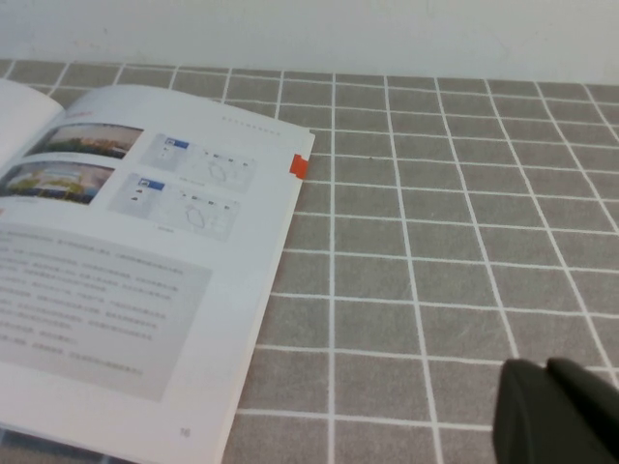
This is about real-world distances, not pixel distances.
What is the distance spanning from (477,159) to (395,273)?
0.16 m

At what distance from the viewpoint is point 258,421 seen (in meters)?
0.28

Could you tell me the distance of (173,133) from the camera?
431 millimetres

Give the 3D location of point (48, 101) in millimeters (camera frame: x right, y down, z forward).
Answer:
(-214, -119, 488)

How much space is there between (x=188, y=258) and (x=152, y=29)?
294 millimetres

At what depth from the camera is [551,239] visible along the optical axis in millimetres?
400

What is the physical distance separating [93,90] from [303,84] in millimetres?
189

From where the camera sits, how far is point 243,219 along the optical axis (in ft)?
1.27

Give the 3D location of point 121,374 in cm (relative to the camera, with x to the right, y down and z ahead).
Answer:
(-9.1, 6.3, 28.7)

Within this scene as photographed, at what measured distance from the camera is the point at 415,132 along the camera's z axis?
0.50 metres

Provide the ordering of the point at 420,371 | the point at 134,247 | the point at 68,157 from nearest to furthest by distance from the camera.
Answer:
1. the point at 420,371
2. the point at 134,247
3. the point at 68,157

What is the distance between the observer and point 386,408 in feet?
0.94

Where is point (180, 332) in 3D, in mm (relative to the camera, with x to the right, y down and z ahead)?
(-68, 47, 314)

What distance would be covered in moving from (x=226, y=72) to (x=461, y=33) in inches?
8.84

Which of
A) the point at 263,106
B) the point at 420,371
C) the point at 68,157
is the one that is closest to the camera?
the point at 420,371

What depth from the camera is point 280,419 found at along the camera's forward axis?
0.28 m

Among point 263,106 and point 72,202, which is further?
point 263,106

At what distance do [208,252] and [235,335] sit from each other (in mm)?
69

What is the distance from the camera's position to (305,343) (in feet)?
1.03

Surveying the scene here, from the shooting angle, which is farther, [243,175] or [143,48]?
[143,48]

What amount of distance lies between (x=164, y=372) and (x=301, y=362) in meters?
0.07

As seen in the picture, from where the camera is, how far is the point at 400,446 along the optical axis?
0.27m

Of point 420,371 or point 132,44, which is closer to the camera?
point 420,371
